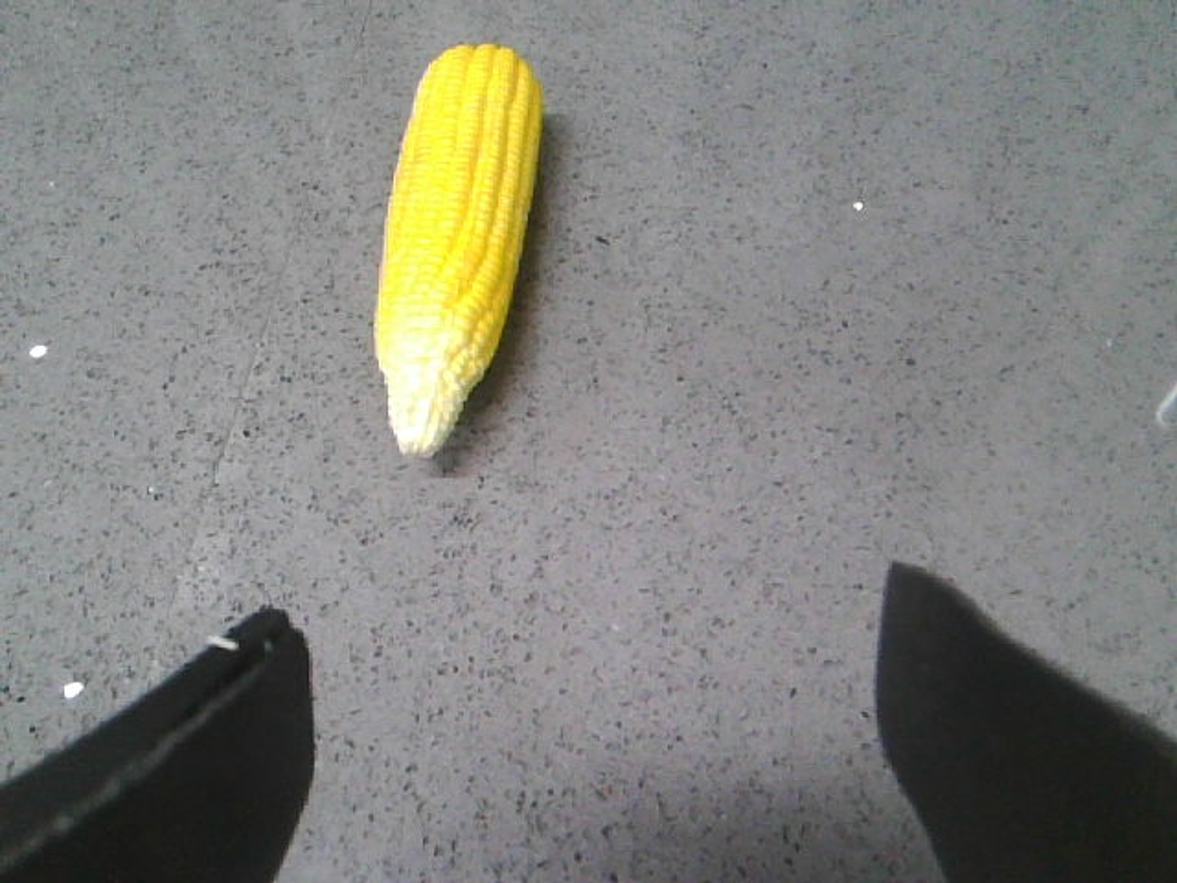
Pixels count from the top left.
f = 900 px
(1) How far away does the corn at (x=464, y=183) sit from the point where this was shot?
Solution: Relative to the camera, the corn at (x=464, y=183) sits at a depth of 31.5 cm.
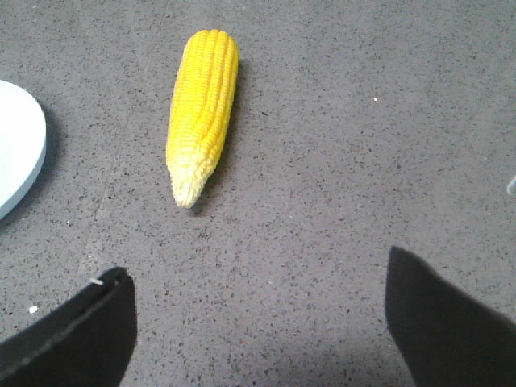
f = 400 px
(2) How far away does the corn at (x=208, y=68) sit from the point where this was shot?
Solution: Relative to the camera, the corn at (x=208, y=68) sits at a depth of 33.3 cm.
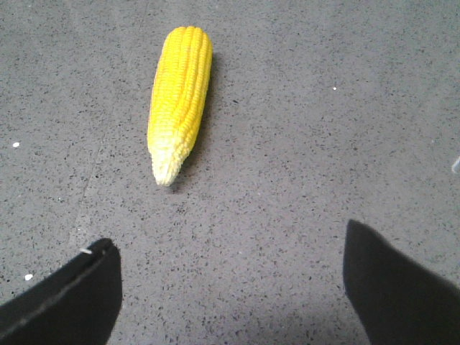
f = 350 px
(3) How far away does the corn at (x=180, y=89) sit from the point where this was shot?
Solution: Relative to the camera, the corn at (x=180, y=89) sits at a depth of 31.0 cm.
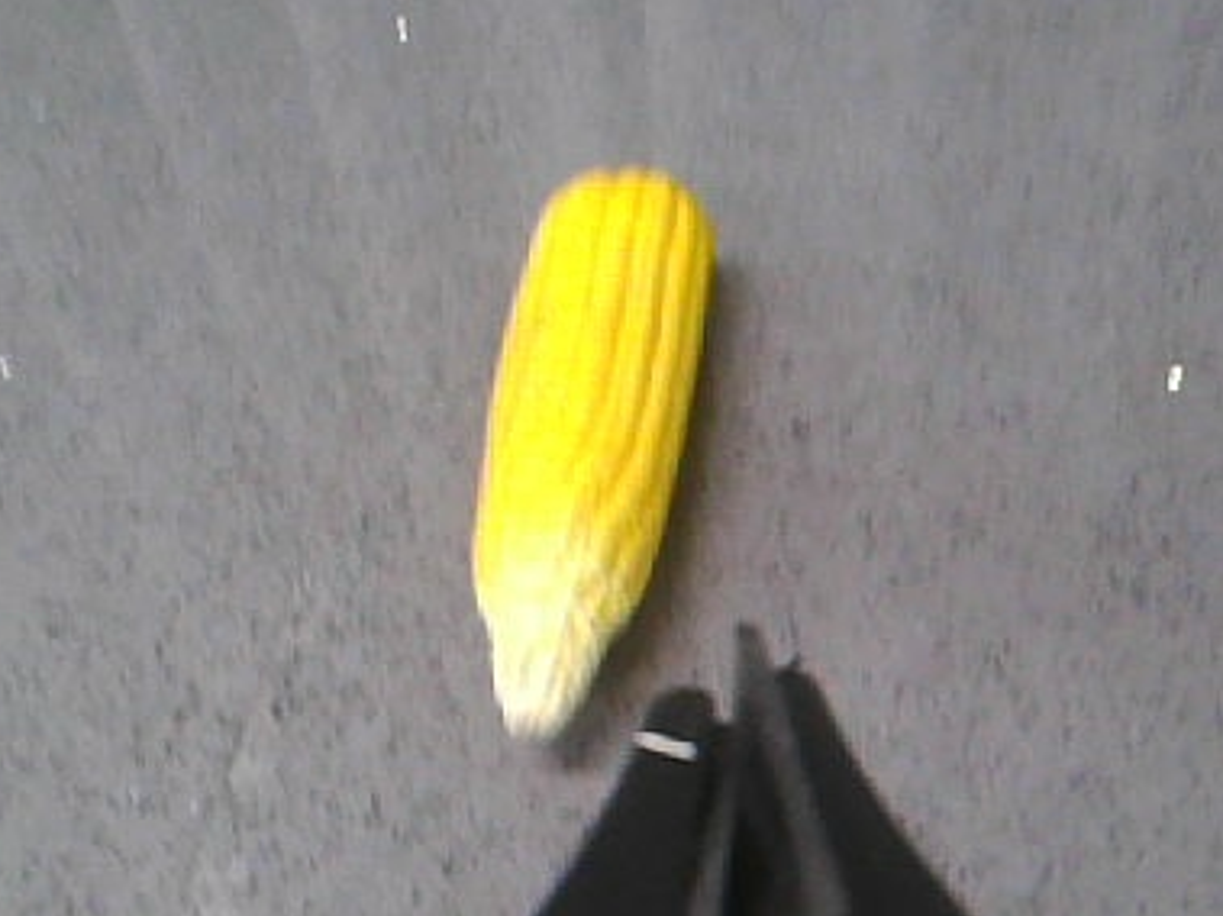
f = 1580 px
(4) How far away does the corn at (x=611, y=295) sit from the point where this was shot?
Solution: Relative to the camera, the corn at (x=611, y=295) sits at a depth of 40.8 cm.
